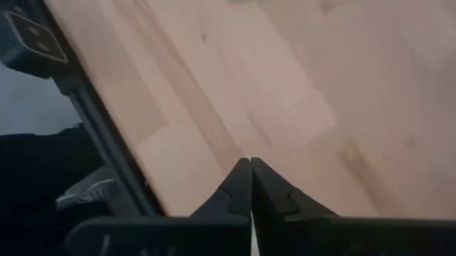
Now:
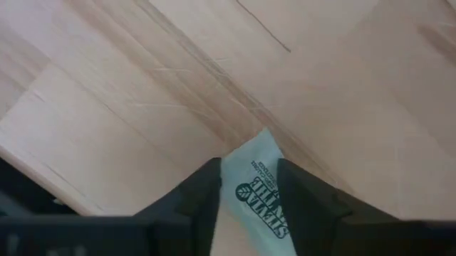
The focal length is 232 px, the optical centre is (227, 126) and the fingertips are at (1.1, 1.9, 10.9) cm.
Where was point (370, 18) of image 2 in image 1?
[315, 139]
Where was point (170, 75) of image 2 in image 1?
[208, 133]
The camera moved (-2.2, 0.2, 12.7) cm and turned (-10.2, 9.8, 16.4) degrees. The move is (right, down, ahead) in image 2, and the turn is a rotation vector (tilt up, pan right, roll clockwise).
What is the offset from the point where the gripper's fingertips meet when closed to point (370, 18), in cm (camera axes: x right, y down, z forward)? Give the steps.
Match in image 1: (315, 139)
Lens distortion: small
Corrected for the turn = (315, 139) rotated by (10.2, -9.8, -16.4) degrees = (268, 79)
Parallax in x = 268 − 370 = -102 px
Pixels from centre = 268 − 227 = 41 px
Depth = (focal length × move right − pixels from centre × move ahead) / parallax = (232 × (-2.2) − 41 × 12.7) / (-102) = (-510.4 − 520.7) / (-102) = -1031.1 / (-102) = 10.1 cm
Right of the camera = (x − centre x) × depth / focal length = (370 − 227) × 10.1 / 232 = 6.2 cm
Down from the camera = (y − centre y) × depth / focal length = (18 − 126) × 10.1 / 232 = -4.7 cm
From the fingertips = (right, down, depth) − fingertips = (6.2, -4.7, 10.1) − (1.1, 1.9, 10.9) = (5.1, -6.6, -0.8) cm
Between the fingers? no
